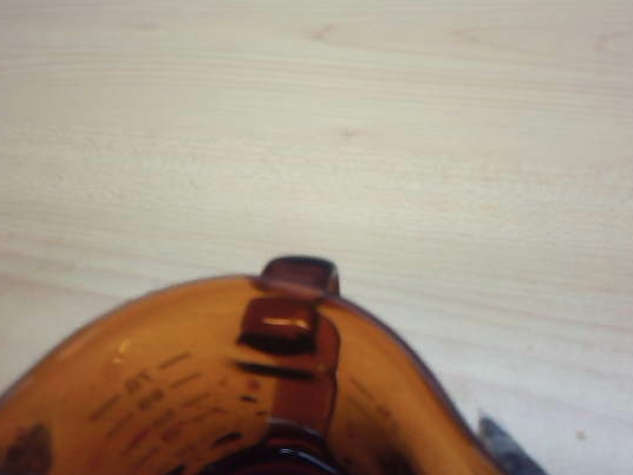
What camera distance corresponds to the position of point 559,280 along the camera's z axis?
0.491 feet

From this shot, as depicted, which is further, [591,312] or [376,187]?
[376,187]

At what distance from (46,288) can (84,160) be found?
2.44 inches

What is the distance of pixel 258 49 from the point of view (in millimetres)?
254

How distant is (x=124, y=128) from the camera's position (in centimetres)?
21.7

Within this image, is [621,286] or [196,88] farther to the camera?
[196,88]

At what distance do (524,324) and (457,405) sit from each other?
0.03 metres

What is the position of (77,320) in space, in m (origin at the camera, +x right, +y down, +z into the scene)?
(-0.067, 0.023, 0.153)

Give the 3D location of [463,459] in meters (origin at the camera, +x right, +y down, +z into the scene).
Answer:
(0.017, 0.026, 0.063)

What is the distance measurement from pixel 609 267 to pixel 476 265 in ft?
0.12

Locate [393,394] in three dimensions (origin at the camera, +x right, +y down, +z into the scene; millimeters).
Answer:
(10, 21, 73)

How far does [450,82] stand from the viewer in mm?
221

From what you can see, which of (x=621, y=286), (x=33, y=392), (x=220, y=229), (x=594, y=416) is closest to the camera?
(x=33, y=392)

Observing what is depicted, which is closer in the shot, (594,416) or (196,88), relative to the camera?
(594,416)

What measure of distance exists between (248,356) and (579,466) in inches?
3.10

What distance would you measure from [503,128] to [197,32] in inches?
6.36

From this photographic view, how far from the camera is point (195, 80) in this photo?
237 millimetres

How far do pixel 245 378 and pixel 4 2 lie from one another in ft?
1.07

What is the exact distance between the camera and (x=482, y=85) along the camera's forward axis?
8.58 inches

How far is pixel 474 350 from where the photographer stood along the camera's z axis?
0.14 metres

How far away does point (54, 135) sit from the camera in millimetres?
217

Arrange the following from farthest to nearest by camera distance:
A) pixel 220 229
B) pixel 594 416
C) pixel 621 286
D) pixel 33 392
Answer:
1. pixel 220 229
2. pixel 621 286
3. pixel 594 416
4. pixel 33 392

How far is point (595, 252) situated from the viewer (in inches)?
6.11
